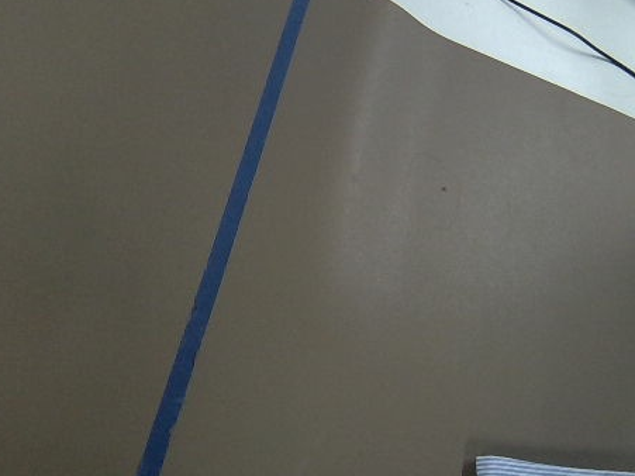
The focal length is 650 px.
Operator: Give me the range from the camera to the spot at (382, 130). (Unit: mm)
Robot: 417 mm
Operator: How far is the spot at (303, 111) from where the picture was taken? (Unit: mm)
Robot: 407 mm
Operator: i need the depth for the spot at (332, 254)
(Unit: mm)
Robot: 377 mm
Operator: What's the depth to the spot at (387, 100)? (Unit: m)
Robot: 0.427 m
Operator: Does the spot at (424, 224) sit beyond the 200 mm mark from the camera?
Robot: yes
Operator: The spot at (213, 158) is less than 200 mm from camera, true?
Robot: no
